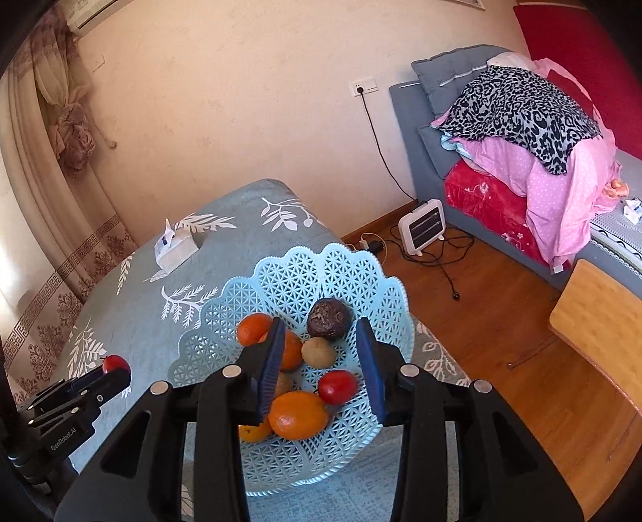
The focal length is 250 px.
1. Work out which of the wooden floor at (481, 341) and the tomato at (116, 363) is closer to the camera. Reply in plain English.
In the depth comparison of the wooden floor at (481, 341) and the tomato at (116, 363), the closer one is the tomato.
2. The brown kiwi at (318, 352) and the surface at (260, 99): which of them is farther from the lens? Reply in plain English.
Of the brown kiwi at (318, 352) and the surface at (260, 99), the more remote from the camera is the surface at (260, 99).
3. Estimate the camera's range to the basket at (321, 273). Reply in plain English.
From the lens, the basket at (321, 273) is about 23.5 cm away.
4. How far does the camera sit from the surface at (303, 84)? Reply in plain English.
In camera coordinates, the surface at (303, 84) has a depth of 104.8 cm.
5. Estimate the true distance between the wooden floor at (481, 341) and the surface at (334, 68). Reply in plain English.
The direct distance between the wooden floor at (481, 341) and the surface at (334, 68) works out to 151.9 cm.
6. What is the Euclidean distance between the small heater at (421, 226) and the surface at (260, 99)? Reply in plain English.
In the real scene, the small heater at (421, 226) and the surface at (260, 99) are separated by 108.0 cm, point to point.
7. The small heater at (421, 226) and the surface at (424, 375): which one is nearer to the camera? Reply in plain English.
Comparing the small heater at (421, 226) with the surface at (424, 375), the nearer to the camera is the surface at (424, 375).
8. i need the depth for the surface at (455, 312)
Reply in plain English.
In this image, the depth of the surface at (455, 312) is roughly 95.1 cm.
